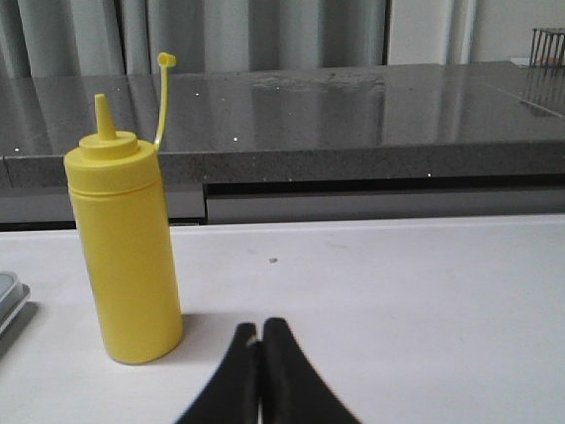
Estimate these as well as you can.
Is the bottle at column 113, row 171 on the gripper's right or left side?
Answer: left
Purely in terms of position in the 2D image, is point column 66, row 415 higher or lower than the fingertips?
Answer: lower
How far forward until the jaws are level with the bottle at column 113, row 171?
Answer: 203 mm
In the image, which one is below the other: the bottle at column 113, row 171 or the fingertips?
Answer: the fingertips
